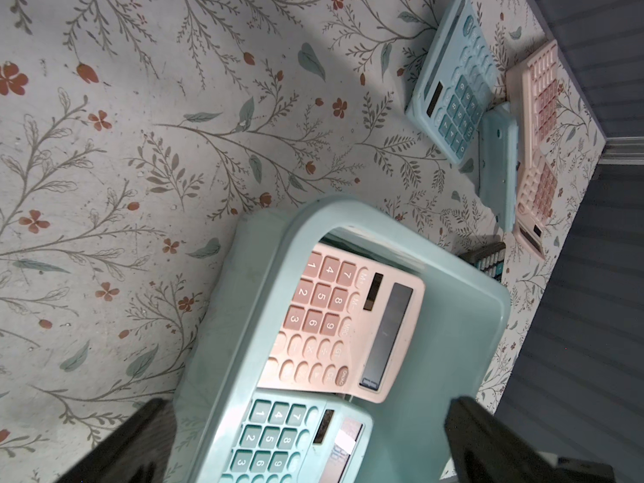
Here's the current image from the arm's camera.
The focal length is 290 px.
(1) the depth at the pink calculator at column 343, row 340?
[a] 59 millimetres [b] 122 millimetres [c] 29 millimetres [d] 254 millimetres
Solution: d
(2) For alignment with the pink calculator at column 343, row 340, is a rightward move of the end effector required?
[a] No [b] Yes
Solution: b
